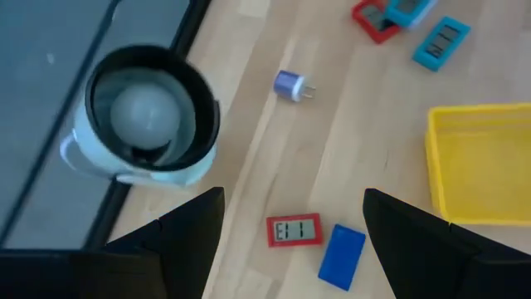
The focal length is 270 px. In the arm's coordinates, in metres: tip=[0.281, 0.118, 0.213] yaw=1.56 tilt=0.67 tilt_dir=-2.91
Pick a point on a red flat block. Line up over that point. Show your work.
Red flat block: at (295, 231)
Spot straight below the gripper: (312, 222)
Offset right in the image ≈ -0.019 m
Offset up in the image ≈ -0.009 m
Image right, in the arm's axes = (cos(yaw), sin(yaw)) = (cos(1.56), sin(1.56)) = (0.011, 1.000)
Image up, in the arm's axes = (-sin(yaw), cos(yaw)) = (-1.000, 0.011)
Move = offset right × image right + offset up × image up = -0.019 × (0.011, 1.000) + (-0.009) × (-1.000, 0.011) = (0.009, -0.019) m
Goal = tip + move = (0.281, 0.118) + (0.009, -0.019) = (0.290, 0.099) m
Length of the move = √(0.009² + (-0.019)²) = 0.021 m
Lined up to begin with (within 0.02 m)? 0.021 ≥ 0.02, so no
